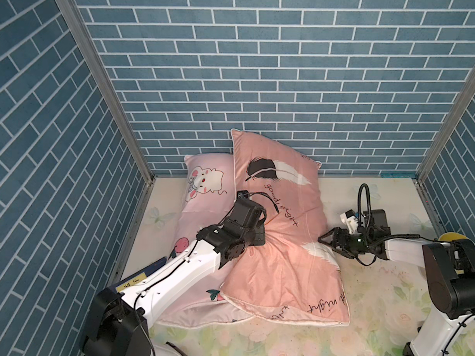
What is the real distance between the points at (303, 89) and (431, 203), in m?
0.73
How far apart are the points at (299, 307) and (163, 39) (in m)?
0.89
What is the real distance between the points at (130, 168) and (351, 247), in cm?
89.3
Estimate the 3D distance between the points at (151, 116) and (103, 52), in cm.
23.6
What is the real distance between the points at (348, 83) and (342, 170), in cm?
40.1
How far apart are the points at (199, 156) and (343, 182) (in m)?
0.61
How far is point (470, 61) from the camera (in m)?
0.90
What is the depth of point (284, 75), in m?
0.93
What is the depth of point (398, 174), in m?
1.27
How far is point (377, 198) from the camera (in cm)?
116.6
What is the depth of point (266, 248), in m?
0.81
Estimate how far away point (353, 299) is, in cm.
89.4
